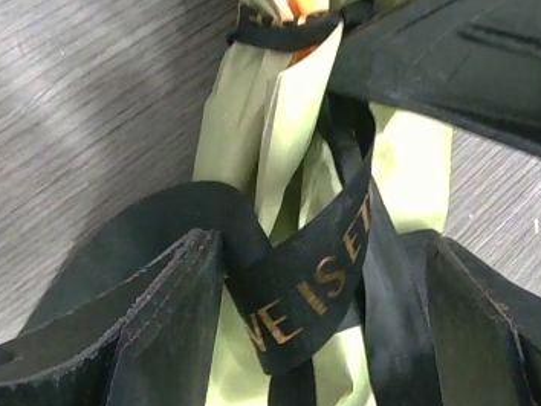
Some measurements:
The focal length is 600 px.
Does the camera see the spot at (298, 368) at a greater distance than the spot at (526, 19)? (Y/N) Y
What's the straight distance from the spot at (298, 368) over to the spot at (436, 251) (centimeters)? About 5.2 cm
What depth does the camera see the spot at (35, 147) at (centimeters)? About 18.2 cm
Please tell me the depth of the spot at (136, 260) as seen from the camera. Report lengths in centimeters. About 19.3 cm
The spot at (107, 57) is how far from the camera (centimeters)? About 18.6 cm
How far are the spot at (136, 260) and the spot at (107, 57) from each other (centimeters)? About 6.3 cm
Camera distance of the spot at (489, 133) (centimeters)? About 14.3 cm
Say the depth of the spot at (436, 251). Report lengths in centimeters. About 13.1 cm
